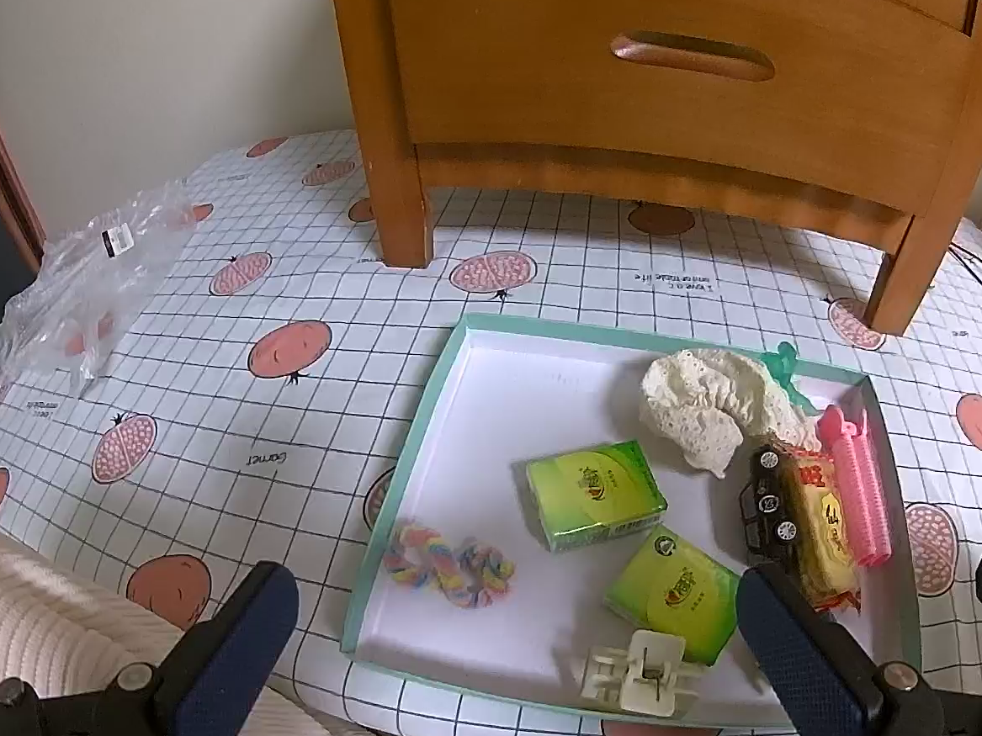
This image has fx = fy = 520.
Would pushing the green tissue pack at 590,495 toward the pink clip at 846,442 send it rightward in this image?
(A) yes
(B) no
A
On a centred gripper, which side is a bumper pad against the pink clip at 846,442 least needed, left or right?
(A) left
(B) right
A
